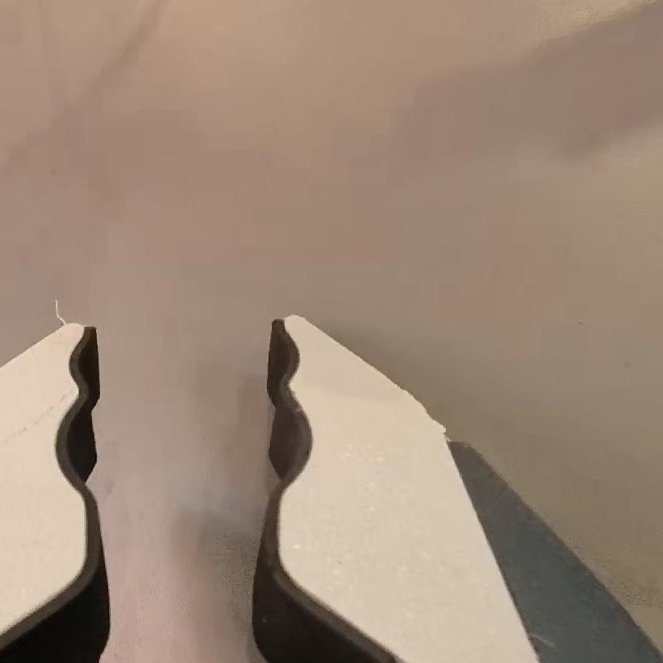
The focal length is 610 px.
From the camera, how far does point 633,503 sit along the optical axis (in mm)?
129

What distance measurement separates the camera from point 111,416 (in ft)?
0.520

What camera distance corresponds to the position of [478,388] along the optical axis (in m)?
0.142

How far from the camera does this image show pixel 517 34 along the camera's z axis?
0.170 m

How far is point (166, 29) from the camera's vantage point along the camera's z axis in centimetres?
20.3

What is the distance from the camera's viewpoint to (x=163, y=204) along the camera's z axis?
17.9cm

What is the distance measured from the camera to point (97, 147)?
0.632 ft

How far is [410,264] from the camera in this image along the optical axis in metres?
0.155
